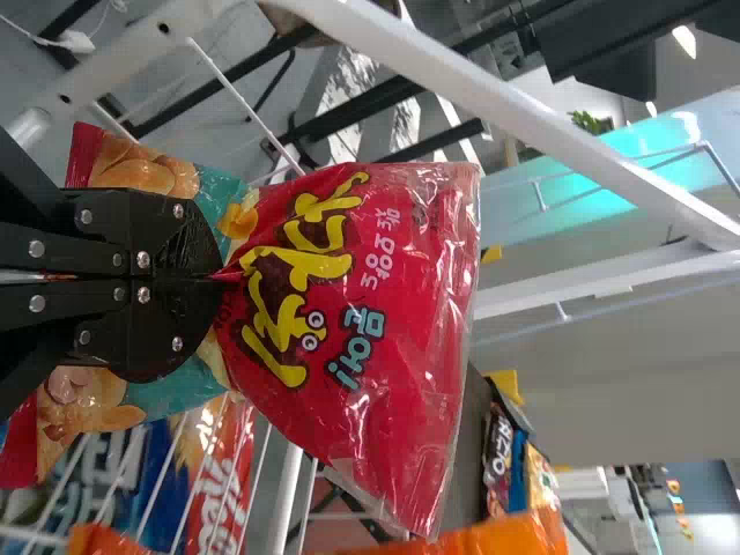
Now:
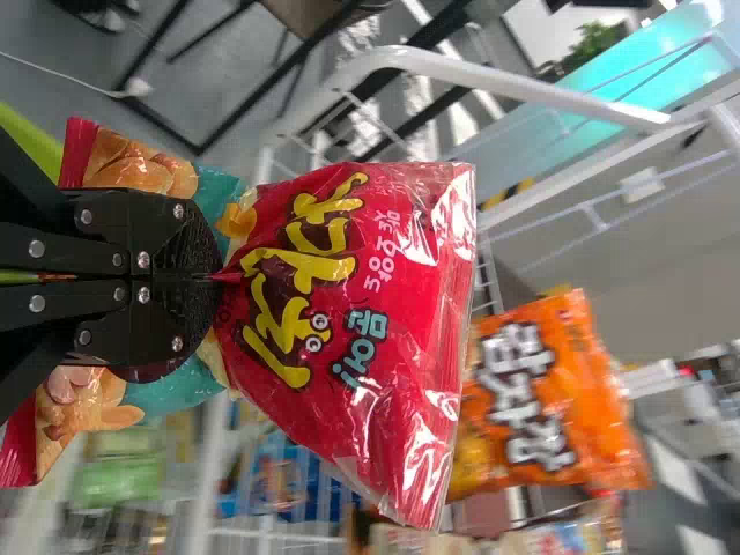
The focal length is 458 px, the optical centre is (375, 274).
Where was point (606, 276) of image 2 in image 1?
[559, 372]
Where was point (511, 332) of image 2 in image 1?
out of view
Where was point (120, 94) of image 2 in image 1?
[50, 43]
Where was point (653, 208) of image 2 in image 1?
[622, 309]
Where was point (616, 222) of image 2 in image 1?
[581, 316]
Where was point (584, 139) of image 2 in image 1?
[562, 219]
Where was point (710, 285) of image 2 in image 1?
[665, 403]
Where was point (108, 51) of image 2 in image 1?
out of view
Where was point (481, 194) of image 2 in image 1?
hidden
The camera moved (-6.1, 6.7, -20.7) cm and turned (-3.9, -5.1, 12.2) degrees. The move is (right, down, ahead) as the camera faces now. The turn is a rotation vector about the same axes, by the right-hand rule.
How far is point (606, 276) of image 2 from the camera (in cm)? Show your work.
In image 1: (559, 372)
Lens distortion: small
Without the rotation = (559, 372) rotated by (3.9, 5.1, -12.2) degrees = (620, 297)
Parallax in y = 297 - 276 = 21 px
Pixels from centre = 297 - 274 = 23 px
Depth = (focal length * move down - pixels from centre * move ahead) / parallax = (458 * 6.7 - 23 * (-20.7)) / 21 = (3068.6 - (-476.1)) / 21 = 3544.7 / 21 = 168.8 cm
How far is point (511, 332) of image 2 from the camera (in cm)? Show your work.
In image 1: out of view, so can't triangulate
Depth by eye ~ 39.0 cm
